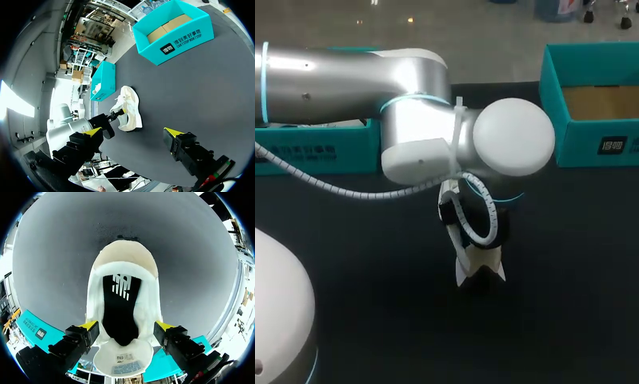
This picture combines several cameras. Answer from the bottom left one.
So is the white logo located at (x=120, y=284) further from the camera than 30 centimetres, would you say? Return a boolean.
False
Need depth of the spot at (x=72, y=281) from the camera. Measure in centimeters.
Approximately 17.0 centimetres
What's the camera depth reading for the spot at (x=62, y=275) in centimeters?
Approximately 16.3 centimetres
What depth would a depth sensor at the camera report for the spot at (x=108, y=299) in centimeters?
Approximately 14.3 centimetres
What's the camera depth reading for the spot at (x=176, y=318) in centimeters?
Approximately 22.5 centimetres
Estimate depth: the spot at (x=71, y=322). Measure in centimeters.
Approximately 22.0 centimetres
